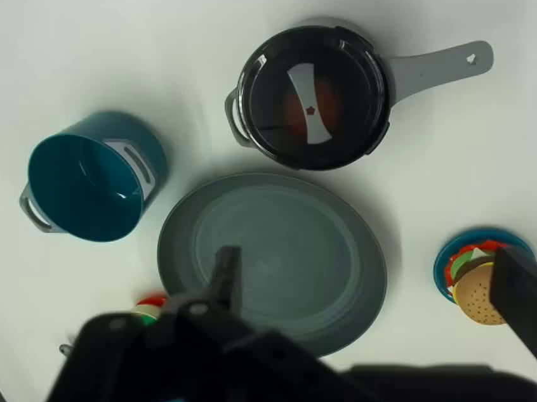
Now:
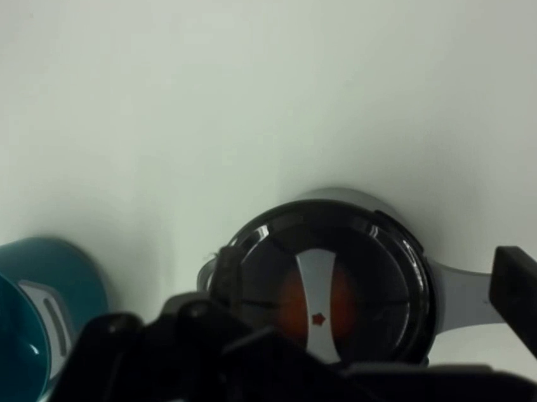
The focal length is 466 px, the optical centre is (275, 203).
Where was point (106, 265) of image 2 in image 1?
[154, 122]
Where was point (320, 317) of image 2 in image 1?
[311, 109]
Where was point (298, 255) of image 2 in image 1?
[289, 71]
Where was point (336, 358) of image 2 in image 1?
[327, 136]
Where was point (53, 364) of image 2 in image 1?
[144, 191]
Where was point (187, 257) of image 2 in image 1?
[212, 102]
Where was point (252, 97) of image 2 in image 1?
out of view
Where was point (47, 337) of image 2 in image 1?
[133, 172]
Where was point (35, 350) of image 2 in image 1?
[122, 196]
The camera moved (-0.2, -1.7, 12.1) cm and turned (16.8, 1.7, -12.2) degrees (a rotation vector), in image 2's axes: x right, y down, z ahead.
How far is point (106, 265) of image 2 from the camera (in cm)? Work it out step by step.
Same point in image 1: (154, 122)
Lens distortion: small
Without the rotation = (154, 122) rotated by (-16.8, -1.7, 12.2) degrees = (146, 233)
Parallax in x = 146 - 106 = 40 px
Pixels from centre = 146 - 275 = -129 px
Depth = (focal length * move right - pixels from centre * move ahead) / parallax = (466 * (-0.2) - (-129) * 12.1) / 40 = (-93.2 - (-1560.9)) / 40 = 1467.7 / 40 = 36.7 cm
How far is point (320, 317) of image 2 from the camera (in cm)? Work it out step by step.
Same point in image 1: (311, 109)
Lens distortion: small
Without the rotation = (311, 109) rotated by (-16.8, -1.7, 12.2) degrees = (301, 254)
Parallax in y = 254 - 317 = -63 px
Pixels from centre = 254 - 203 = 51 px
Depth = (focal length * move down - pixels from centre * move ahead) / parallax = (466 * (-1.7) - 51 * 12.1) / (-63) = (-792.2 - 617.1) / (-63) = -1409.3 / (-63) = 22.4 cm
